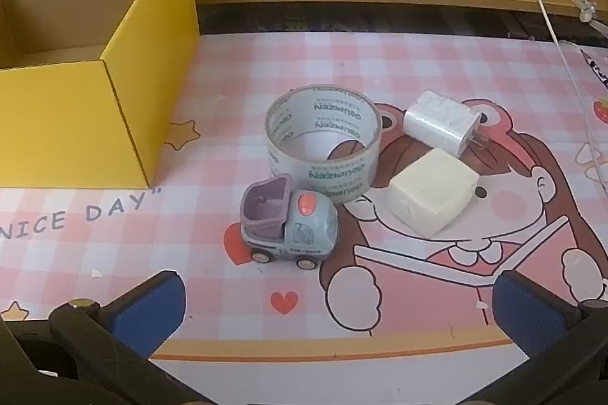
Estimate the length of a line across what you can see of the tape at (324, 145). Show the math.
Real size ~ 8.8 cm
Edges: (266, 112), (378, 162)
Apparent size = sqrt((378 - 266)**2 + (162 - 112)**2) = 123 px
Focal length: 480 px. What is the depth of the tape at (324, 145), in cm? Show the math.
Distance from the camera = focal length * real size / apparent size = 480 * 8.8 / 123 = 34.3 cm
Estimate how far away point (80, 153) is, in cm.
30.6
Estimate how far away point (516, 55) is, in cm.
47.7
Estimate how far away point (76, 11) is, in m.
0.437
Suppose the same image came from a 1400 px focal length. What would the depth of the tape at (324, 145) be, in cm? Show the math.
Distance from the camera = focal length * real size / apparent size = 1400 * 8.8 / 123 = 100.2 cm
